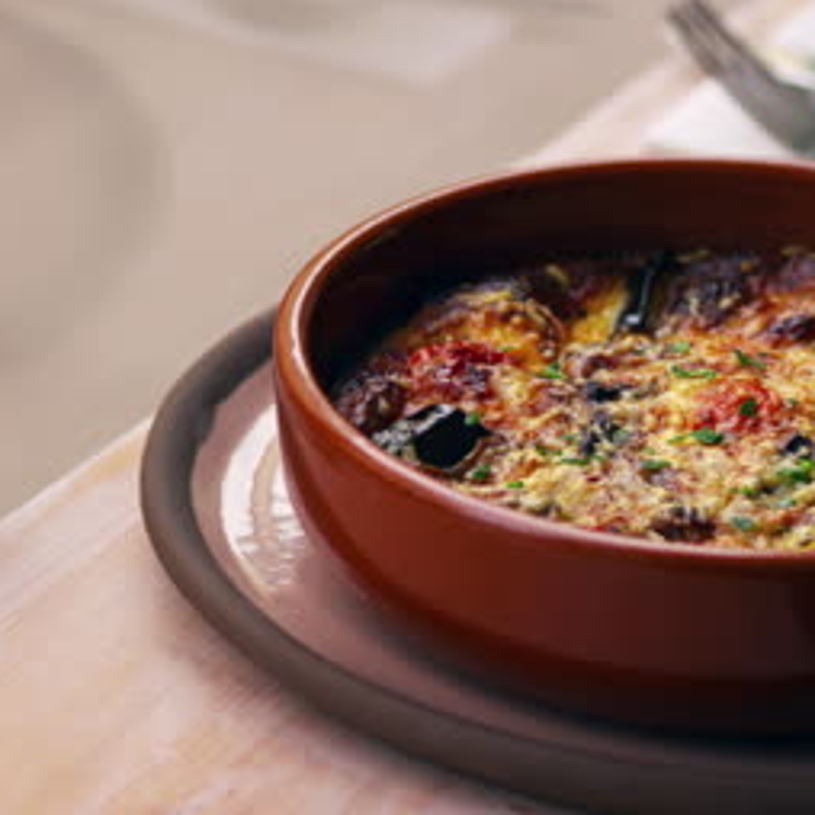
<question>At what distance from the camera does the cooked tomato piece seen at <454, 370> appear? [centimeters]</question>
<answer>Approx. 58.0 cm</answer>
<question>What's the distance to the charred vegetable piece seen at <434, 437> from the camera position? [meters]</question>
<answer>Approx. 0.560 m</answer>
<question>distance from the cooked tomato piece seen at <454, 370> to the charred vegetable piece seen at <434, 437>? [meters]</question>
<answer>Approx. 0.025 m</answer>
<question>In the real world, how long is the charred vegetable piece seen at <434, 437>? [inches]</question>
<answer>Approx. 0.9 in</answer>
